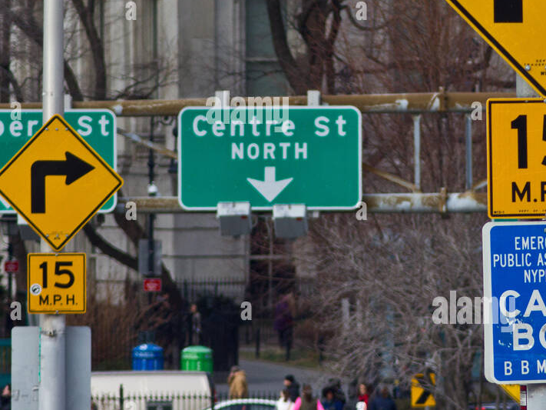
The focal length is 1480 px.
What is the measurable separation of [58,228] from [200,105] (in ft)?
18.5

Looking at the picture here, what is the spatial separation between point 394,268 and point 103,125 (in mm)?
7354

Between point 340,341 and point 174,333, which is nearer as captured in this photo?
point 340,341

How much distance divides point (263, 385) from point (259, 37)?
1029 centimetres

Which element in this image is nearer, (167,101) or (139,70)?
(167,101)

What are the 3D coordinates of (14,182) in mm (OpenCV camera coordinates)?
(-2033, -174, 11617)

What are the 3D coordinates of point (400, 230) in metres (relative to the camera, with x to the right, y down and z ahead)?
(2.11, 0.42, 24.59)

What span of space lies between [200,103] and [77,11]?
1801cm

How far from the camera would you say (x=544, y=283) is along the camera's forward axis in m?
5.18

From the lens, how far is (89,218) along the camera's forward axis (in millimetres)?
11817

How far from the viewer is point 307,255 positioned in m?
28.2

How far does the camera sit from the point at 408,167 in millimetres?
27291

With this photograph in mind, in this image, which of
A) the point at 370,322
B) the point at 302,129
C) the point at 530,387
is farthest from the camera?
the point at 370,322

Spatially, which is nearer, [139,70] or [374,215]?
[374,215]

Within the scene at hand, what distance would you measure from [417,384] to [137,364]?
988cm

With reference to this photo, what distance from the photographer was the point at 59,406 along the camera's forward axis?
11.2 m

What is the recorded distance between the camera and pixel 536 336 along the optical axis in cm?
516

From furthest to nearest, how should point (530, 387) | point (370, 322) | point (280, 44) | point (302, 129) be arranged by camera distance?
point (280, 44) > point (370, 322) > point (302, 129) > point (530, 387)

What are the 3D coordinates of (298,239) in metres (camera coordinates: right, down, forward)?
(0.52, 0.71, 30.38)

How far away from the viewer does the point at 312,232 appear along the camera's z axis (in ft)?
89.9

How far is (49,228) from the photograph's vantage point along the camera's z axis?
1174 centimetres

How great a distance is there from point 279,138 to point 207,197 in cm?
109

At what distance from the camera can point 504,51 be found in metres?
5.35
